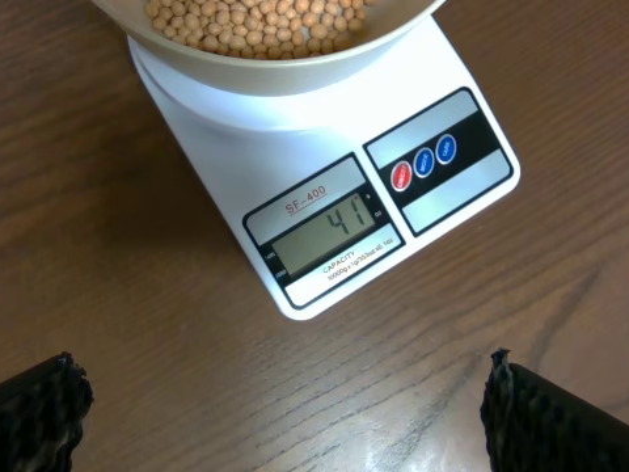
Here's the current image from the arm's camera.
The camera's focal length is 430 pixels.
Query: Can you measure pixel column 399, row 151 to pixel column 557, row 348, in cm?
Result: About 14.1 cm.
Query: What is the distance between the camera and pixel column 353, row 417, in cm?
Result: About 22.6 cm.
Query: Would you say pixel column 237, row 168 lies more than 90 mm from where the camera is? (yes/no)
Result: Yes.
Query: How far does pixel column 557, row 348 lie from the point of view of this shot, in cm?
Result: About 24.2 cm.
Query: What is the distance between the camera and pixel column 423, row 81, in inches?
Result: About 8.9 in.
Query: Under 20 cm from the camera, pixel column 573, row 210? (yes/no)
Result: No.
